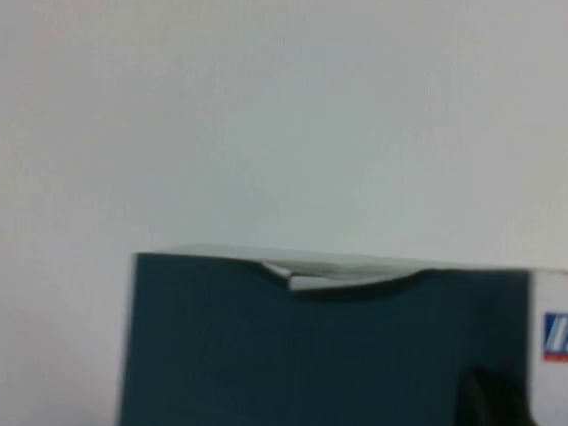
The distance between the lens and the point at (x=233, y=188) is 32.5 centimeters.
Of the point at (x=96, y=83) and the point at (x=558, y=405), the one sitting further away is the point at (x=96, y=83).
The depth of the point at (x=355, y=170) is 32.0 centimeters.
